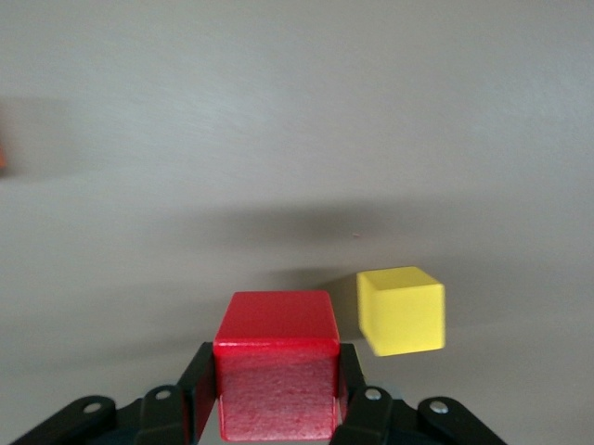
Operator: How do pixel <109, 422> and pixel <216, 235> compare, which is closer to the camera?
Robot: Pixel <109, 422>.
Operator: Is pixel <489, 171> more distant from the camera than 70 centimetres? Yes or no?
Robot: No.
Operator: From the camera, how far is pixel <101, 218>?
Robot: 27.1 centimetres.
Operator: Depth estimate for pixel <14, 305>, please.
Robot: 27.5 centimetres.
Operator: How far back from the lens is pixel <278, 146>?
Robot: 27.5 centimetres.
